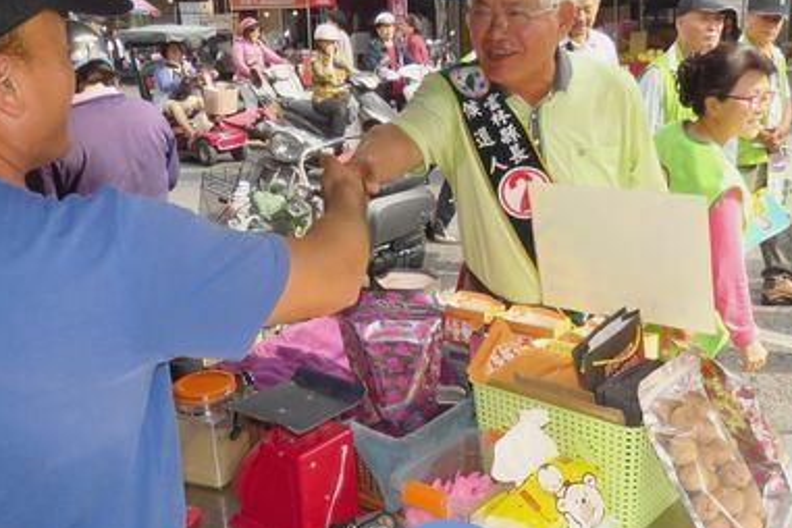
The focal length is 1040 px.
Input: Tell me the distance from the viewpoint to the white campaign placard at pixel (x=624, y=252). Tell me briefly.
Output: 1.60 m from the camera.
